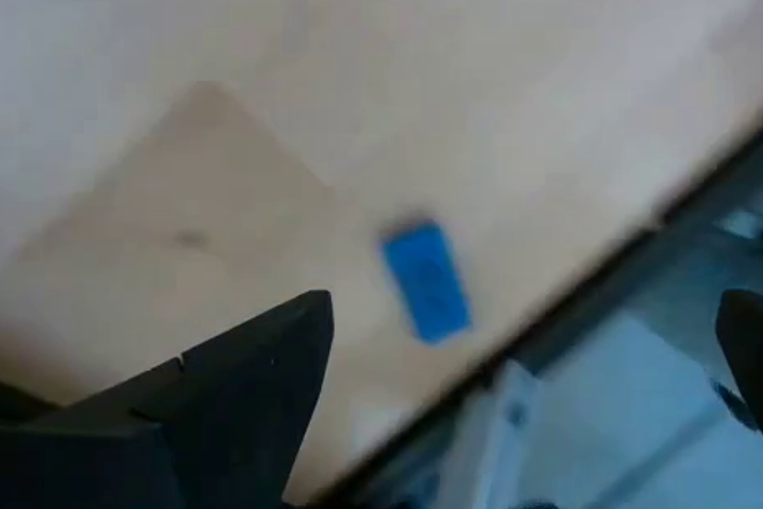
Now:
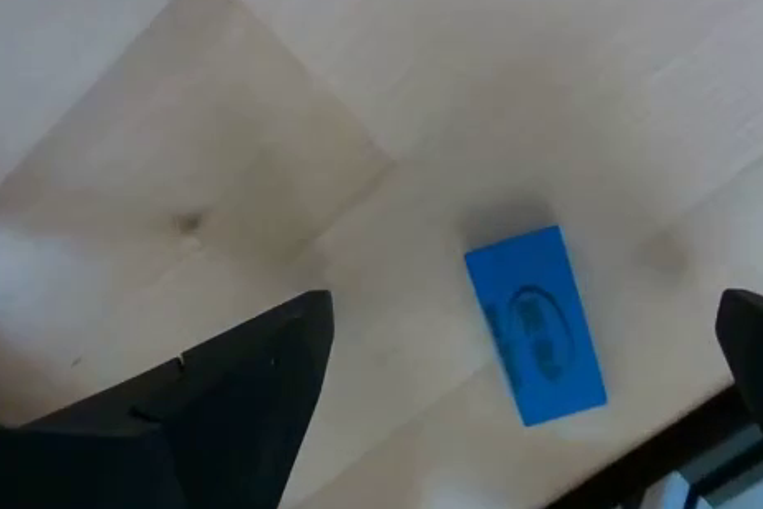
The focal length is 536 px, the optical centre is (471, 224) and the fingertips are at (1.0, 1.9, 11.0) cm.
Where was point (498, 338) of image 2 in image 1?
[406, 295]
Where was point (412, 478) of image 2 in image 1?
[348, 396]
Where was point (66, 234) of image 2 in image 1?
[95, 256]
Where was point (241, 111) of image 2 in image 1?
[229, 164]
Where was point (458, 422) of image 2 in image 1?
[380, 352]
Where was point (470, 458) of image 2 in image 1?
[387, 375]
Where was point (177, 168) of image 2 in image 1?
[183, 204]
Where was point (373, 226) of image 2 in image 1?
[320, 231]
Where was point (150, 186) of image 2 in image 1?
[163, 217]
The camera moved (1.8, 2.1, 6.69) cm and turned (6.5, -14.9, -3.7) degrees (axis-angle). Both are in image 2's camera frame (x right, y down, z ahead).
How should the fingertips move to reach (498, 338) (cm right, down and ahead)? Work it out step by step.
Match in image 1: (406, 295)
Lens distortion: small
Without the rotation = (406, 295) rotated by (-6.5, 14.9, 3.7) degrees = (540, 359)
Disparity in x = 540 - 498 = 42 px
Pixels from centre = 540 - 471 = 69 px
Depth = (focal length * move right - pixels from centre * move ahead) / disparity = (536 * 1.8 - 69 * 6.69) / 42 = (964.8 - 461.61) / 42 = 503.19 / 42 = 12.0 cm
Right of the camera = (x - centre x) * depth / focal length = (498 - 471) * 12.0 / 536 = 0.6 cm
Down from the camera = (y - centre y) * depth / focal length = (338 - 224) * 12.0 / 536 = 2.6 cm
From the fingertips = (right, down, depth) - fingertips = (0.6, 2.6, 12.0) - (1.0, 1.9, 11.0) = (-0.4, 0.7, 1.0) cm
Between the fingers? maybe
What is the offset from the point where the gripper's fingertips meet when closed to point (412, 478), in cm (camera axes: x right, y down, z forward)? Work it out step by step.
Match in image 1: (348, 396)
Lens distortion: small
Without the rotation = (348, 396) rotated by (-6.5, 14.9, 3.7) degrees = (474, 456)
Disparity in x = 474 - 412 = 62 px
Pixels from centre = 474 - 471 = 3 px
Depth = (focal length * move right - pixels from centre * move ahead) / disparity = (536 * 1.8 - 3 * 6.69) / 62 = (964.8 - 20.07) / 62 = 944.73 / 62 = 15.2 cm
Right of the camera = (x - centre x) * depth / focal length = (412 - 471) * 15.2 / 536 = -1.7 cm
Down from the camera = (y - centre y) * depth / focal length = (478 - 224) * 15.2 / 536 = 7.2 cm
From the fingertips = (right, down, depth) - fingertips = (-1.7, 7.2, 15.2) - (1.0, 1.9, 11.0) = (-2.7, 5.3, 4.2) cm
Between the fingers? no
